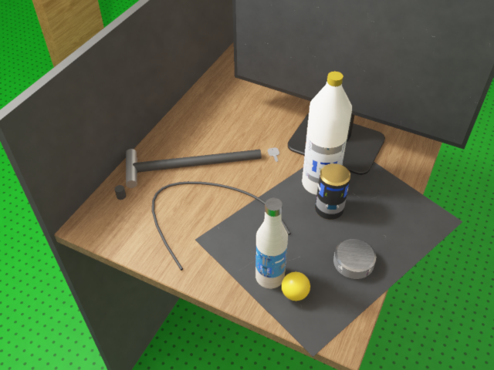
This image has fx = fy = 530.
estimated depth of the can at [332, 191] ... 1137 millimetres
the bottle at [271, 247] depth (from camera) ... 986 millimetres
sensor-to-point [9, 88] distance ... 2936 millimetres
the can at [332, 191] ↔ the bottle at [271, 247] distance ... 228 millimetres
straight-line distance point [229, 31] to point [245, 256] ... 820 millimetres
Distance (point [333, 153], point [336, 75]) ... 178 millimetres
